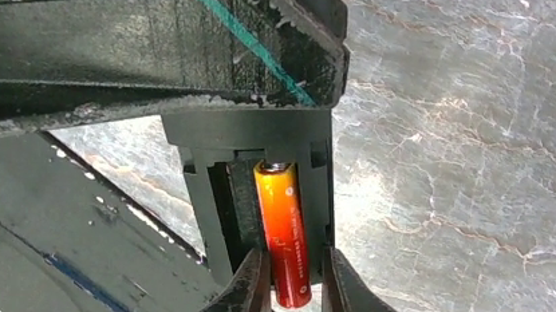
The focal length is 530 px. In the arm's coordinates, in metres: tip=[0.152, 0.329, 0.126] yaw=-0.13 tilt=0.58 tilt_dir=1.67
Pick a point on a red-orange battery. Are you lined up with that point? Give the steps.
Red-orange battery: pixel (275, 177)
Going straight down, the gripper lands at: (296, 259)
Error right in the picture ≈ -0.003 m
Error up in the picture ≈ 0.029 m
Picture right, in the arm's axes = (cos(yaw), sin(yaw)) = (cos(-0.13), sin(-0.13)) = (0.992, -0.130)
Picture up, in the arm's axes = (-sin(yaw), cos(yaw)) = (0.130, 0.992)
Move = error right * picture right + error up * picture up = -0.003 * (0.992, -0.130) + 0.029 * (0.130, 0.992) = (0.001, 0.029) m
Target = tip + move = (0.152, 0.329) + (0.001, 0.029) = (0.153, 0.358) m
Length of the move = sqrt(0.001^2 + 0.029^2) = 0.029 m
Lined up (within 0.02 m)? 0.029 >= 0.02, so no
